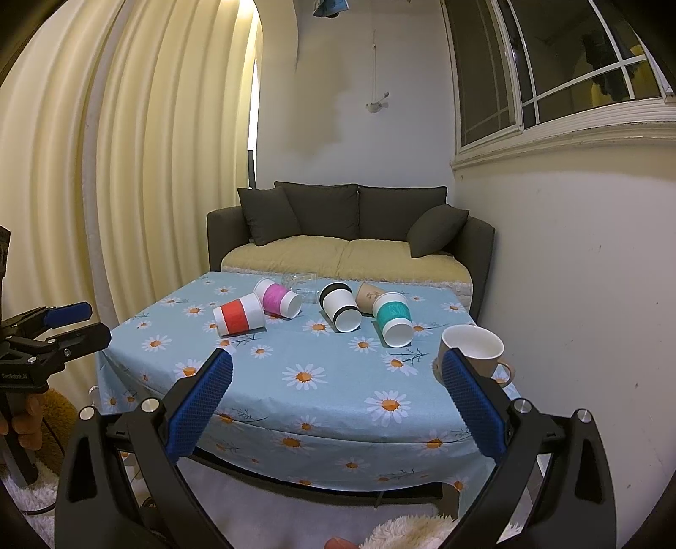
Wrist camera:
Question: If a cover slid in from the right edge of the image, would the beige mug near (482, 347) be hidden after or before the pink cup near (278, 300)?
Answer: before

Question: Which way would a fan aimed from the pink cup at the beige mug push the air, left or right as seen by the camera?
Answer: right

Question: For a time-of-flight sensor at the lens, would the beige mug or the pink cup return its echo earlier? Answer the pink cup or the beige mug.
Answer: the beige mug

